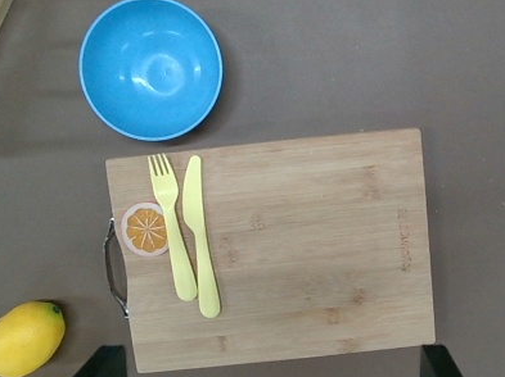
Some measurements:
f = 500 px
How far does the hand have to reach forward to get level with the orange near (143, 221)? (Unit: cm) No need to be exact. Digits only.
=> 35
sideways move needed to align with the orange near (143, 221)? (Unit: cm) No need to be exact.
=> left by 16
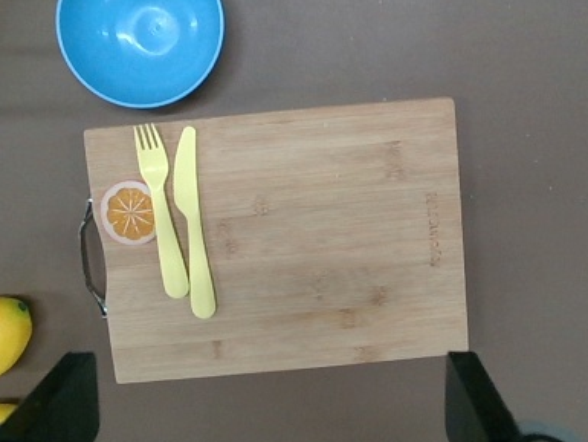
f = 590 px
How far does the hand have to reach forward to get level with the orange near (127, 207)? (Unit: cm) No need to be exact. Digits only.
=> 36
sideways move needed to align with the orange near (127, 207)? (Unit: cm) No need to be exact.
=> left by 15
